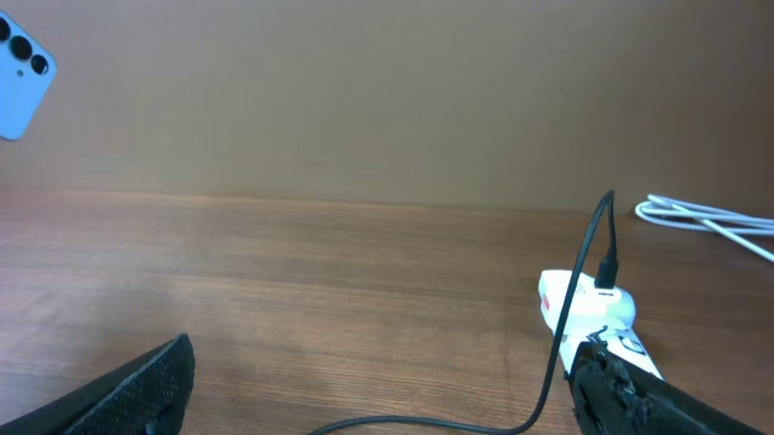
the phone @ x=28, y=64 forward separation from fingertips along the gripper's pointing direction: 20 cm
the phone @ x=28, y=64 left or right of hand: left
